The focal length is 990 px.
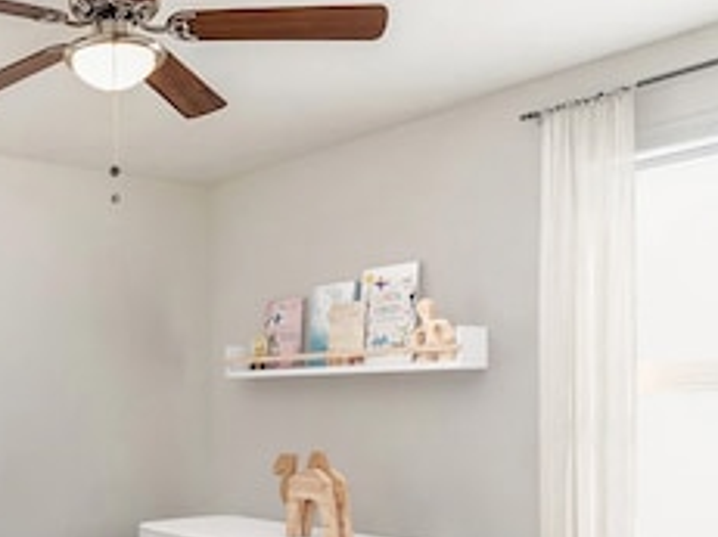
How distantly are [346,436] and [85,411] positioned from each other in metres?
1.30

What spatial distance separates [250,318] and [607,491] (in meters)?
2.12

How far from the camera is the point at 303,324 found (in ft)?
15.3

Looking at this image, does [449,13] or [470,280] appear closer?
[449,13]

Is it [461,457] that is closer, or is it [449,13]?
[449,13]

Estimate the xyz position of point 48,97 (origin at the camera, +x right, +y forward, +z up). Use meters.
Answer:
(-1.19, 3.79, 0.67)

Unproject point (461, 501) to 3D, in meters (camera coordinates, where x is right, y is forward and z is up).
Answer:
(0.39, 4.04, -0.93)

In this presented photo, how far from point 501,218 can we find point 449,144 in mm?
415

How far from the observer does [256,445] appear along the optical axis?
4.95m

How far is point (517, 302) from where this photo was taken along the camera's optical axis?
13.0 ft

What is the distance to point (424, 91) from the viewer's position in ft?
13.3

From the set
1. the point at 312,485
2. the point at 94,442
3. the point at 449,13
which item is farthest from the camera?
the point at 94,442

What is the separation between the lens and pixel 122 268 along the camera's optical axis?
4990mm

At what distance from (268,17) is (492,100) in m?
1.85

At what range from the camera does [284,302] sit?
187 inches

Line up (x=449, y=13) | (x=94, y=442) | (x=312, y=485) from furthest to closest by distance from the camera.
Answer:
1. (x=94, y=442)
2. (x=312, y=485)
3. (x=449, y=13)

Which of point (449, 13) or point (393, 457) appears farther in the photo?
point (393, 457)

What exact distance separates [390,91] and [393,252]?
724mm

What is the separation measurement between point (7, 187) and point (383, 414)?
204 cm

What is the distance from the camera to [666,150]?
368 cm

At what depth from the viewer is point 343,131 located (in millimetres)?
4515

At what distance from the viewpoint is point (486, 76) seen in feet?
12.9

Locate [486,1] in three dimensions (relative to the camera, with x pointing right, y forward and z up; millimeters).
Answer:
(336, 3256, 768)
